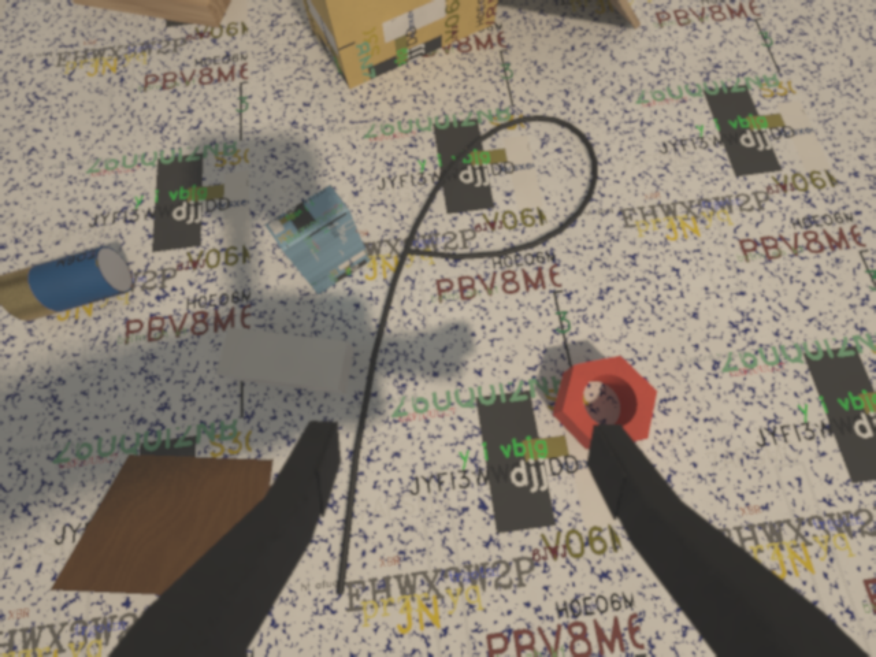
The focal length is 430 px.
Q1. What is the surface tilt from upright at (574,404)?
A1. approximately 90°

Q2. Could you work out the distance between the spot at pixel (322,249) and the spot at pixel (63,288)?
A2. approximately 5 inches

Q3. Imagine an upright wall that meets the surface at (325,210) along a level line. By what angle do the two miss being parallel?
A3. approximately 90°

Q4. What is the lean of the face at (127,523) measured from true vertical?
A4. approximately 62°

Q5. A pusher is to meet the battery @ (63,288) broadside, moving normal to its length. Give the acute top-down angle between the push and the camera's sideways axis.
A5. approximately 77°

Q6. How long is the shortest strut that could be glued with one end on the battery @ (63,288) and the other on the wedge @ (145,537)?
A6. approximately 3 inches

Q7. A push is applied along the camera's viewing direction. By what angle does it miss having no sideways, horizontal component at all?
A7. approximately 16°

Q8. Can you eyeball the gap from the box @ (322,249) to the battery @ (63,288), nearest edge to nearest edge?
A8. approximately 4 inches

